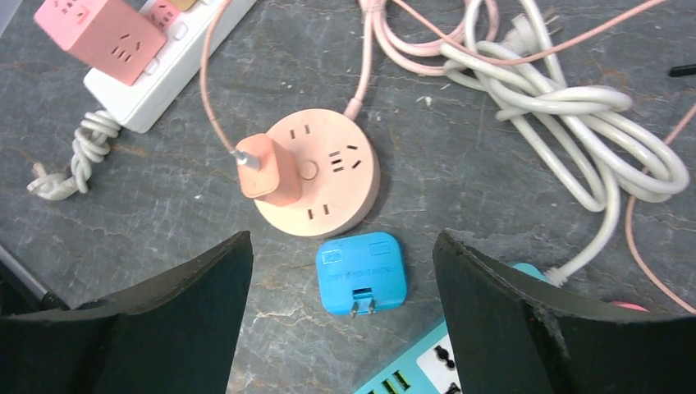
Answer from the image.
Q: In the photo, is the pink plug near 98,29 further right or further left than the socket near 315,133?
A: left
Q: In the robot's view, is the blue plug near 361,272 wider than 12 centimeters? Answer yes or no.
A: no
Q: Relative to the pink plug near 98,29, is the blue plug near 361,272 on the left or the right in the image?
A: right
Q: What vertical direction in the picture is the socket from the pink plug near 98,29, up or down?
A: down
